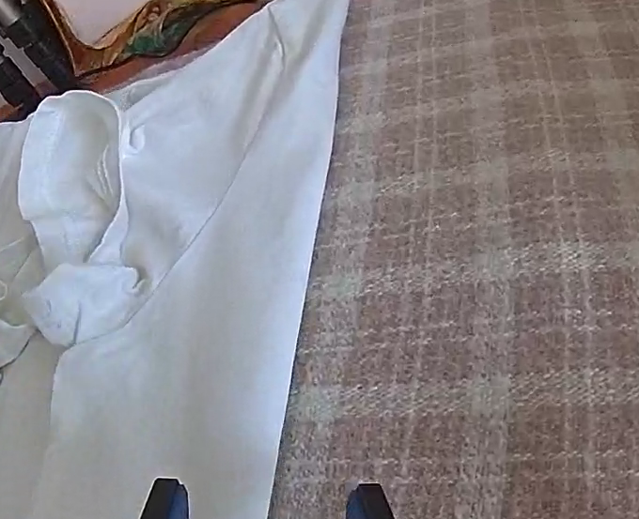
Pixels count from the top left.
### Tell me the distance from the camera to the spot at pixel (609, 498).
10.9 cm

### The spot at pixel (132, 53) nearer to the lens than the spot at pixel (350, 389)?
nope

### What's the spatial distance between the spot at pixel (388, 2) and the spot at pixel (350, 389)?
20.4 cm

